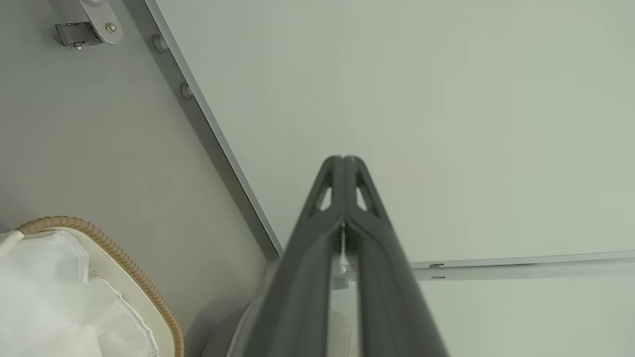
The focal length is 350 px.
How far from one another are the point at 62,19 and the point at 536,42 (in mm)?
725

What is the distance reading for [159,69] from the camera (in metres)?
0.68

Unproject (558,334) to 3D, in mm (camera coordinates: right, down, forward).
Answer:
(655, 425, 905)

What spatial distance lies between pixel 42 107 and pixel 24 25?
0.380 ft

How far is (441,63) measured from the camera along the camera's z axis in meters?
0.53

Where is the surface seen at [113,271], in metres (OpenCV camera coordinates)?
(-0.238, 0.109, 0.415)

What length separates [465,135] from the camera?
606mm

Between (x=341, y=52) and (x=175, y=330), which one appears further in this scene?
(x=341, y=52)

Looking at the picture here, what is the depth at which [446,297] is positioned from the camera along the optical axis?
90.8cm

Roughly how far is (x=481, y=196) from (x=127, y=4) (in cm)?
78.5

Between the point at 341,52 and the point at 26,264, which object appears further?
the point at 341,52

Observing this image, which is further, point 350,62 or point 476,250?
point 476,250

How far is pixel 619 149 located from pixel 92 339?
86.1 cm

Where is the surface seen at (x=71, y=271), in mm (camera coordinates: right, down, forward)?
(-274, 103, 393)

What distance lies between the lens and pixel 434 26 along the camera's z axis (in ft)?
1.64

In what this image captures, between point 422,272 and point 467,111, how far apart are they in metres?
0.47

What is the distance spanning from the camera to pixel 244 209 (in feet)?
3.00

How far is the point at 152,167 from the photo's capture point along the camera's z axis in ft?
2.12

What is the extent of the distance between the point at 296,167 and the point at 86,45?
43.2cm

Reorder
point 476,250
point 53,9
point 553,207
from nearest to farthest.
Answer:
point 53,9, point 553,207, point 476,250

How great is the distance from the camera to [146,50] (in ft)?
2.14

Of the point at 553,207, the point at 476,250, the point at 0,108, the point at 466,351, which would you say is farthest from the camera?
the point at 466,351

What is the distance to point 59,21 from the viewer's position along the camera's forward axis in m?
0.50
